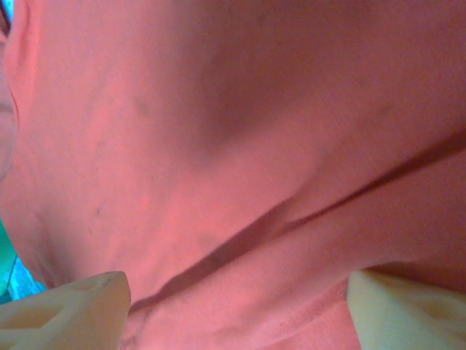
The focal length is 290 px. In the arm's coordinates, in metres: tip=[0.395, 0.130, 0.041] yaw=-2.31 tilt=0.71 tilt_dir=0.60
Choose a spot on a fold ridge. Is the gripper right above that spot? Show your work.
Fold ridge: at (292, 218)
Spot straight below the gripper: (280, 249)
Gap right in the image ~ 0.004 m
Gap up in the image ~ 0.015 m
Image right, in the arm's axes = (cos(yaw), sin(yaw)) = (cos(-2.31), sin(-2.31)) = (-0.674, -0.739)
Image up, in the arm's axes = (-sin(yaw), cos(yaw)) = (0.739, -0.674)
Move = gap right * image right + gap up * image up = 0.004 * (-0.674, -0.739) + 0.015 * (0.739, -0.674) = (0.008, -0.013) m
Target = tip + move = (0.395, 0.130) + (0.008, -0.013) = (0.403, 0.117) m
Length of the move = sqrt(0.008**2 + (-0.013)**2) = 0.015 m
Lined up (within 0.02 m)? 0.015 < 0.02, so yes
